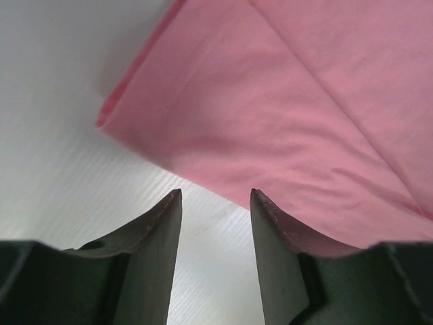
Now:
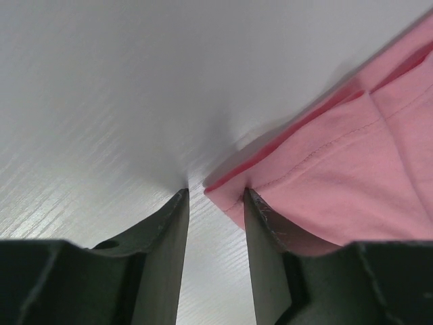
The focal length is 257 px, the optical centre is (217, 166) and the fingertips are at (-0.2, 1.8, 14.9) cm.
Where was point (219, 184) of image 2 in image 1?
[106, 115]
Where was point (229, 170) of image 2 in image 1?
[106, 96]
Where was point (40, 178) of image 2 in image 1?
out of view
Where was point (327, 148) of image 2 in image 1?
[202, 47]
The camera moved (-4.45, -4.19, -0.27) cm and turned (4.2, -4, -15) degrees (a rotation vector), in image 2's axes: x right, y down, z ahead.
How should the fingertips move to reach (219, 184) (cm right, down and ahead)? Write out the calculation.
Same point in image 1: (106, 115)
Lens distortion: small
Corrected for the turn = (106, 115) rotated by (-4.2, 4, 15) degrees = (142, 112)
Disparity in x = 142 - 219 = -77 px
Pixels from centre = 142 - 217 = -75 px
Depth = (focal length * move right - pixels from centre * move ahead) / disparity = (257 * (-4.45) - (-75) * (-0.27)) / (-77) = (-1143.65 - 20.25) / (-77) = -1163.9 / (-77) = 15.1 cm
Right of the camera = (x - centre x) * depth / focal length = (219 - 217) * 15.1 / 257 = 0.1 cm
Down from the camera = (y - centre y) * depth / focal length = (184 - 166) * 15.1 / 257 = 1.1 cm
From the fingertips = (right, down, depth) - fingertips = (0.1, 1.1, 15.1) - (-0.2, 1.8, 14.9) = (0.3, -0.7, 0.2) cm
Between the fingers? maybe
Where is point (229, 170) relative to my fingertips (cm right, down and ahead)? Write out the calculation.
Same point in image 1: (106, 96)
Lens distortion: small
Corrected for the turn = (106, 96) rotated by (-4.2, 4, 15) degrees = (147, 94)
Disparity in x = 147 - 229 = -82 px
Pixels from centre = 147 - 217 = -70 px
Depth = (focal length * move right - pixels from centre * move ahead) / disparity = (257 * (-4.45) - (-70) * (-0.27)) / (-82) = (-1143.65 - 18.9) / (-82) = -1162.55 / (-82) = 14.2 cm
Right of the camera = (x - centre x) * depth / focal length = (229 - 217) * 14.2 / 257 = 0.7 cm
Down from the camera = (y - centre y) * depth / focal length = (170 - 166) * 14.2 / 257 = 0.2 cm
From the fingertips = (right, down, depth) - fingertips = (0.7, 0.2, 14.2) - (-0.2, 1.8, 14.9) = (0.9, -1.6, -0.7) cm
Between the fingers? maybe
